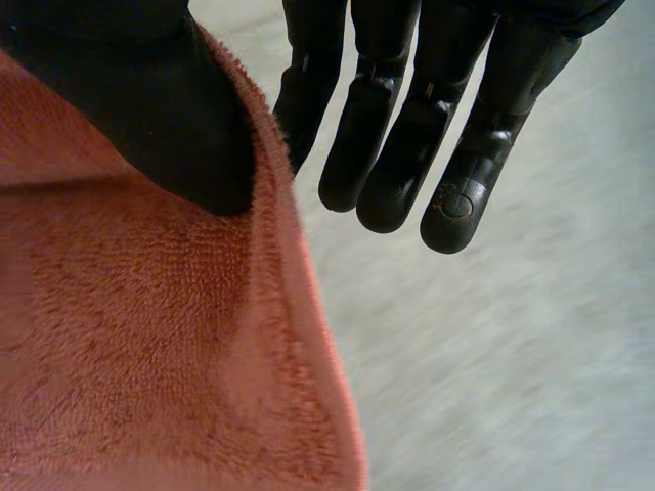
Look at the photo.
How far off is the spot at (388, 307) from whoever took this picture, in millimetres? 601
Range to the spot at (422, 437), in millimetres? 584
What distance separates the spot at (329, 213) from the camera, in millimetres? 596
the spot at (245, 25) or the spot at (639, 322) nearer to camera spot at (245, 25)
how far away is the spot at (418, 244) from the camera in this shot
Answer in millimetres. 636
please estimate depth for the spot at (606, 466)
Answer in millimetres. 681
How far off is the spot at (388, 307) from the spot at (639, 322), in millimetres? 534
